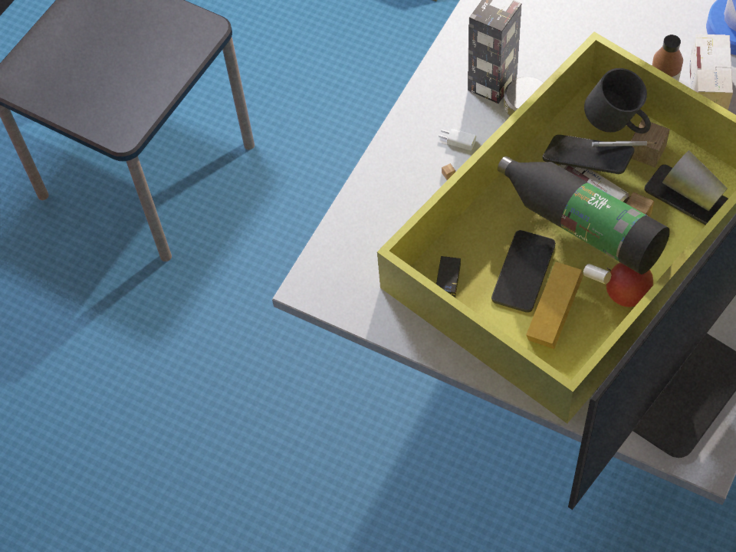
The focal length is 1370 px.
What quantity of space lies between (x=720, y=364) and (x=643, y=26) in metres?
0.73

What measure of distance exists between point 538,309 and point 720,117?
1.554 ft

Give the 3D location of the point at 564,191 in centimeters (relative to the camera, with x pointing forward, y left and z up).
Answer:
(226.3, -32.5, 14.0)

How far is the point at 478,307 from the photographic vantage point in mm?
2327

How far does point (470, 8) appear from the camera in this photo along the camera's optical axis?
8.745ft

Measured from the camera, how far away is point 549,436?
3.07m

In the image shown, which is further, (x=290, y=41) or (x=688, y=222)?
(x=290, y=41)

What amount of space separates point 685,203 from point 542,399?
466 mm

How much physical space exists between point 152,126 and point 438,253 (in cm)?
89.6

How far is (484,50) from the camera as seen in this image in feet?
8.00

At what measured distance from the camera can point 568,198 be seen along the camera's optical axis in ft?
7.41

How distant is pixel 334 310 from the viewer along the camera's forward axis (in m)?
2.34

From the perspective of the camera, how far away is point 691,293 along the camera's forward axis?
6.118 ft

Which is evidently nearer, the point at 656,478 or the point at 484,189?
the point at 484,189

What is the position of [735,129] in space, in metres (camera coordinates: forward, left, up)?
(2.362, -0.635, 0.253)

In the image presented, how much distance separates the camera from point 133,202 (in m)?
3.45

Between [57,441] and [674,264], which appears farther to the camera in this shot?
[57,441]

